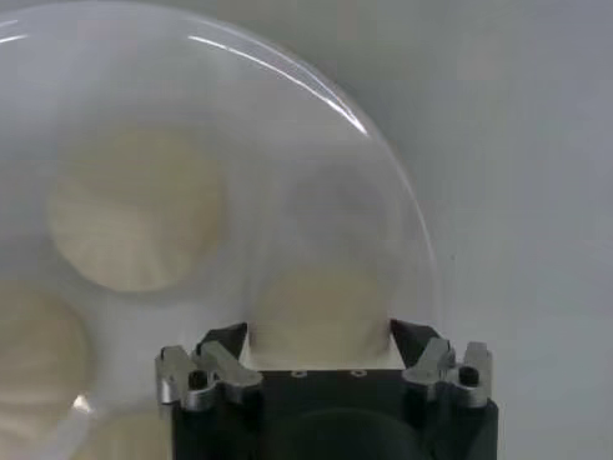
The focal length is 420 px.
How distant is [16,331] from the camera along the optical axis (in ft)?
0.64

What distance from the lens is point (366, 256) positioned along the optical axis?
0.24 metres

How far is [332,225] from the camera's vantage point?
236 millimetres

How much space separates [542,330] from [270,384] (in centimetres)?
21.8

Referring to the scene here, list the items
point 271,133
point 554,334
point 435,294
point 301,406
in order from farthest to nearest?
point 554,334
point 435,294
point 271,133
point 301,406

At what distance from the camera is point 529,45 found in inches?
10.87

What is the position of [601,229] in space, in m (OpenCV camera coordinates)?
(0.209, 0.000, 0.294)

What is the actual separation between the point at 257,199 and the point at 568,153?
21.8cm

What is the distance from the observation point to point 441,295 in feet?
0.85

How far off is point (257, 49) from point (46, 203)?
0.14m

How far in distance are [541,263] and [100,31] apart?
0.965 feet

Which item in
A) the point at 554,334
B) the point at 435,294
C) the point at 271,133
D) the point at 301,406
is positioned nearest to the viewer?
the point at 301,406

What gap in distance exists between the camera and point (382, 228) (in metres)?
0.24

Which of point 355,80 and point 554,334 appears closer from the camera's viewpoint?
point 355,80

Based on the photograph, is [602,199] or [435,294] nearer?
[435,294]

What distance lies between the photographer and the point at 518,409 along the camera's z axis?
0.913 ft

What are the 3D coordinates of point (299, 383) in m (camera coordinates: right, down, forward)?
(-0.003, 0.057, 0.153)

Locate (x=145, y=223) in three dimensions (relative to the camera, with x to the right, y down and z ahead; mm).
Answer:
(-91, -4, 232)

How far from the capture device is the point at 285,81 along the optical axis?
21.4cm

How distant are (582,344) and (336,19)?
0.28m

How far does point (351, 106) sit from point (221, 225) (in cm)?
9.7

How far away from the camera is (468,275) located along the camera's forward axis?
26.6 cm
